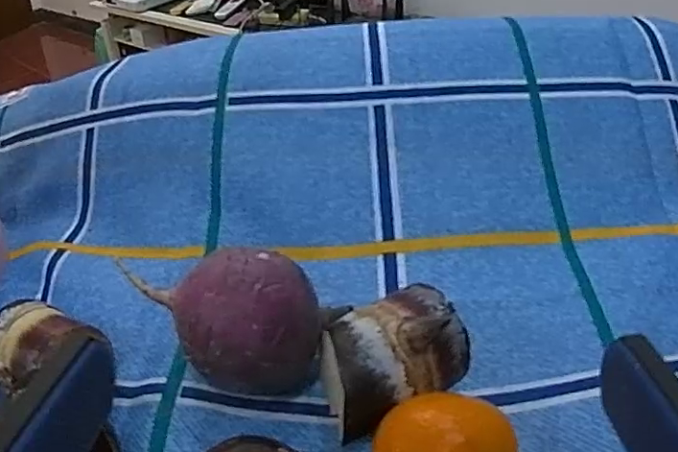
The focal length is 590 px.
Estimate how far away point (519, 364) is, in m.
0.193
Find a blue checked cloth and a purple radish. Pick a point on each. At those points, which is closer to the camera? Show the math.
Blue checked cloth: pixel (480, 147), depth ≈ 27.2 cm
Purple radish: pixel (246, 307), depth ≈ 16.9 cm
Depths: 16.9 < 27.2
Answer: purple radish
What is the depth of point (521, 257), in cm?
23.8
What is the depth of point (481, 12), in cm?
149.7
